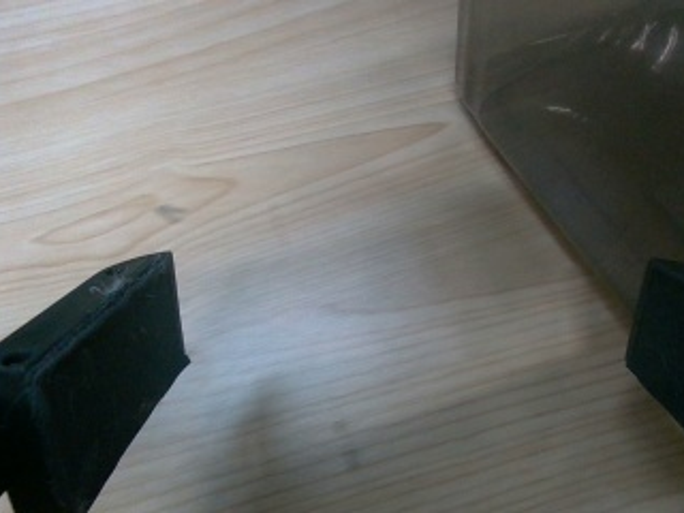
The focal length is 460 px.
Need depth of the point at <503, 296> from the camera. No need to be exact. Around 5 inches
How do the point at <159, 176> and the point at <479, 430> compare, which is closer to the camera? The point at <479, 430>
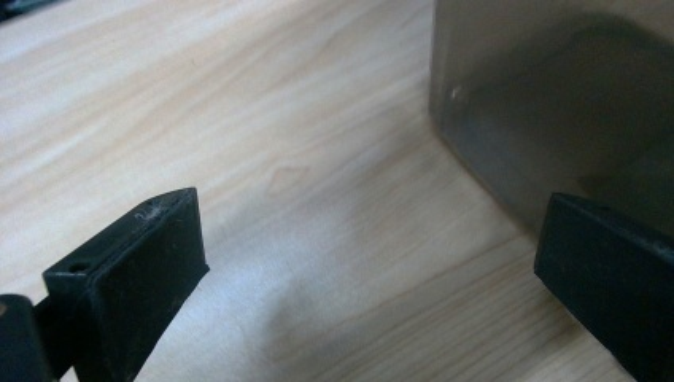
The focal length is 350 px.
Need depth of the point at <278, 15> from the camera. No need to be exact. Around 8 inches
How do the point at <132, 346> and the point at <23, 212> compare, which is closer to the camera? The point at <132, 346>
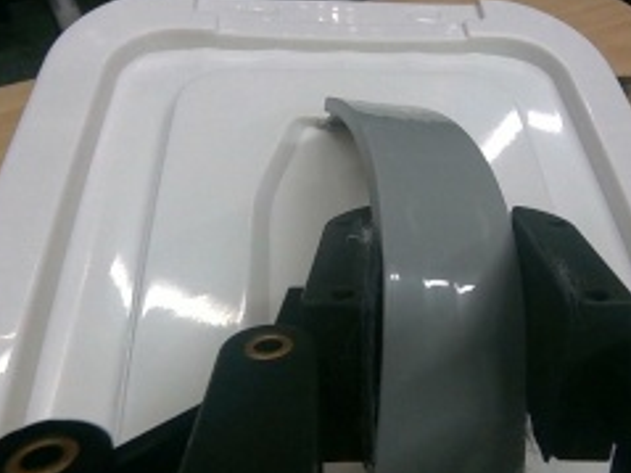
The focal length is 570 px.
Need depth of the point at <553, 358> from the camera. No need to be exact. Around 3 inches
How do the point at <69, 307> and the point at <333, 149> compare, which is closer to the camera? The point at <69, 307>
